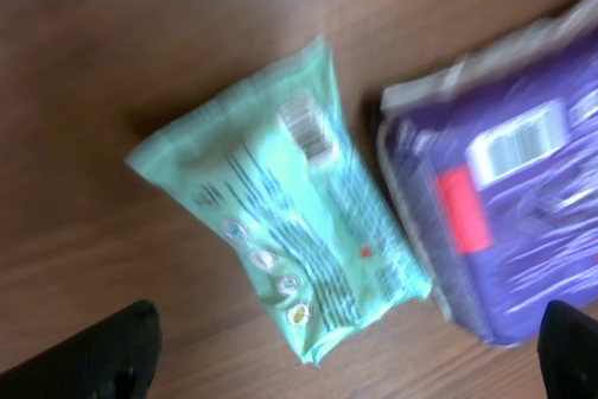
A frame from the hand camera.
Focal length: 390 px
(1) If the arm was aimed at the green packet seen at <255, 162> but stopped at the barcode seen at <525, 139>, on which side of its target did it miss, right or left?
Solution: right
(2) In the camera's image, would moving the barcode seen at <525, 139> straight to the right head it toward the green packet seen at <255, 162>?
Solution: no
